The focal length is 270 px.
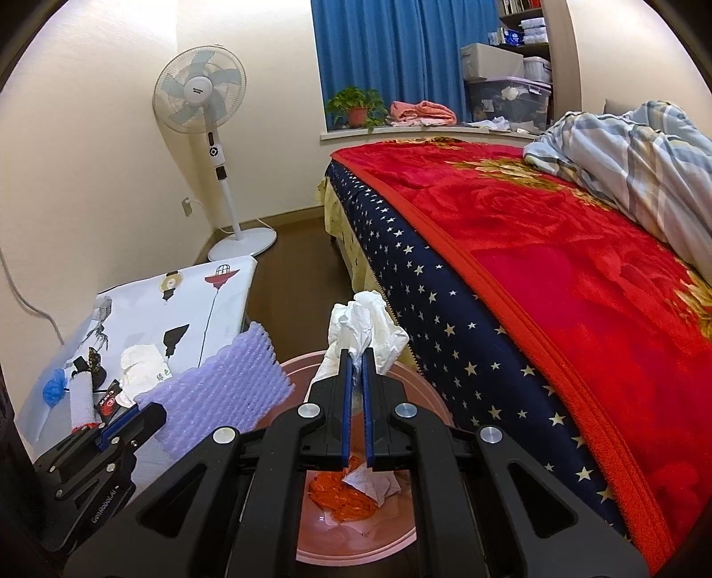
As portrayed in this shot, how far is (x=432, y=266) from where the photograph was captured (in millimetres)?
264

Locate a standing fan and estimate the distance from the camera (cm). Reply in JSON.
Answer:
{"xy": [203, 106], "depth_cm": 85.6}

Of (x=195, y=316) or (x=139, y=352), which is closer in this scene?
(x=139, y=352)

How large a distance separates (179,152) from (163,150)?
17.0 centimetres

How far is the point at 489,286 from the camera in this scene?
8.07 inches

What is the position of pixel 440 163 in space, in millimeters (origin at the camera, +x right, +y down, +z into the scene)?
(202, -307, 578)

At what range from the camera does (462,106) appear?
5.937 feet

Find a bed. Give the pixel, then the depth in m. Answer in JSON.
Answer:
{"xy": [556, 266], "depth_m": 0.202}

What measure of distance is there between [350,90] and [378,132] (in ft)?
1.324

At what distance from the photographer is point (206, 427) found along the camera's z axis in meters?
0.170

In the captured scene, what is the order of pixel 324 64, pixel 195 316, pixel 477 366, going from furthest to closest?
pixel 324 64 → pixel 195 316 → pixel 477 366

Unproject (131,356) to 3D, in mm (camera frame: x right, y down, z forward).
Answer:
(-344, 99, 308)

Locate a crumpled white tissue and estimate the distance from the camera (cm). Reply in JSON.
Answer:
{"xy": [360, 329], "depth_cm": 13.3}

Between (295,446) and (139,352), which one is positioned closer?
(295,446)

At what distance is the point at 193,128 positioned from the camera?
36.86 inches

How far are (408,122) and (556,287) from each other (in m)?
1.623

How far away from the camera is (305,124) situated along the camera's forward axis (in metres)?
1.273

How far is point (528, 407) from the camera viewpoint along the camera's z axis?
0.132m

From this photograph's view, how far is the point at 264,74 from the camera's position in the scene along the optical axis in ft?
3.412

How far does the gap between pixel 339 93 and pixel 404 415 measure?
1854mm
